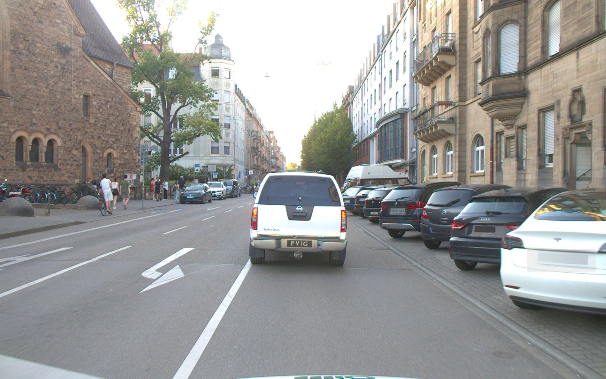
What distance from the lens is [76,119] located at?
33331 mm

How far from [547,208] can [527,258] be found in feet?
2.51

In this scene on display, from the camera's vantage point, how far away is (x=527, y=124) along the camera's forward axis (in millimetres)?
20661

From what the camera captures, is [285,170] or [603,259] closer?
[603,259]

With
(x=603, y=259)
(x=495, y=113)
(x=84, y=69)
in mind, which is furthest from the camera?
(x=84, y=69)

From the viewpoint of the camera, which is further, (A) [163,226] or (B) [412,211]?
(A) [163,226]

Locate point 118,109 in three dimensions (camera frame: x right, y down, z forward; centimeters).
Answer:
(-1413, -548, 3807)

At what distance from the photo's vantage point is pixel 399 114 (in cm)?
4444

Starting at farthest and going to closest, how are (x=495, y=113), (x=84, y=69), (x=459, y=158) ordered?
(x=84, y=69) > (x=459, y=158) > (x=495, y=113)

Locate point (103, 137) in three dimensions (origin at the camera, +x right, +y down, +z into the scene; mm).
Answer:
(-14727, -3348, 36786)

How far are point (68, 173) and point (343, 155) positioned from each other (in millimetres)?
41911

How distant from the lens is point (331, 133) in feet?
223

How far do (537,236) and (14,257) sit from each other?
971 centimetres

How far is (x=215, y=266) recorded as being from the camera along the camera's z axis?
971 cm

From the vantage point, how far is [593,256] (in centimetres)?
514

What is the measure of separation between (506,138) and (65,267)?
1910 centimetres

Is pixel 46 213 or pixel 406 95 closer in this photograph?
pixel 46 213

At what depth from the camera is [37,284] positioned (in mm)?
7485

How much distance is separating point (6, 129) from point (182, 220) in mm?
15133

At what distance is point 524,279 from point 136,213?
2356 cm

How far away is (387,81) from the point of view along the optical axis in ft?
178

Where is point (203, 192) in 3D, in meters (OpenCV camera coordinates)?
(-7.77, 0.41, 37.77)

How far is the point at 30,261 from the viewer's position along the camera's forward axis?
32.3 ft
